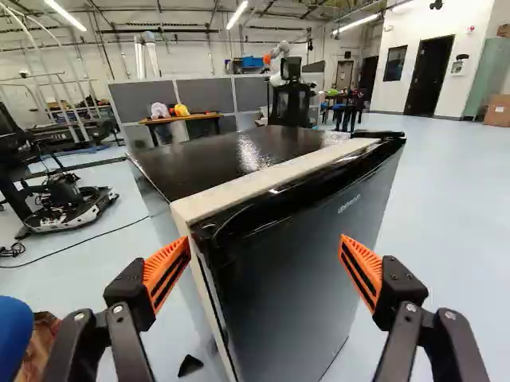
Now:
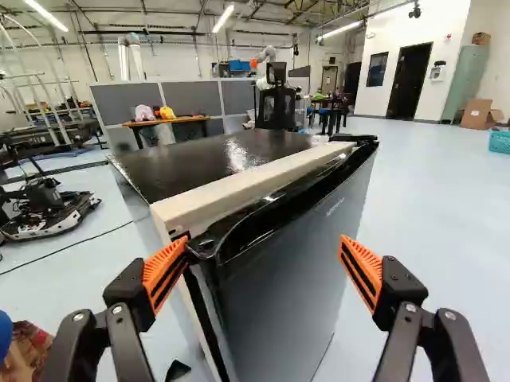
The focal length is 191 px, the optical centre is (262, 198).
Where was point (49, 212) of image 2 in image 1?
[70, 206]
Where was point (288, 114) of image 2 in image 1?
[302, 111]
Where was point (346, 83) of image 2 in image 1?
[361, 78]
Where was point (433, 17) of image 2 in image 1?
[456, 9]
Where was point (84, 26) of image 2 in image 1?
[102, 26]
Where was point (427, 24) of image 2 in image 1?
[449, 15]
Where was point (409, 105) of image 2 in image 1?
[429, 101]
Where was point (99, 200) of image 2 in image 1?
[117, 195]
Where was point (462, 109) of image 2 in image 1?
[486, 105]
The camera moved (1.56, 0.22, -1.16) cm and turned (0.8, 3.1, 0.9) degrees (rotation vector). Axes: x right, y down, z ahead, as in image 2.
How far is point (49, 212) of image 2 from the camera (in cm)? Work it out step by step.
In image 1: (70, 206)
Lens distortion: too large to triangulate
Depth: about 152.3 cm
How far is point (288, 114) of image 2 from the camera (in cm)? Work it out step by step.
In image 1: (302, 111)
Lens distortion: small
Corrected for the turn = (302, 111) rotated by (-0.8, -3.1, -0.9) degrees = (290, 114)
Shift in x = 290 - 288 = 2 px, too small to triangulate
Depth: about 193.3 cm
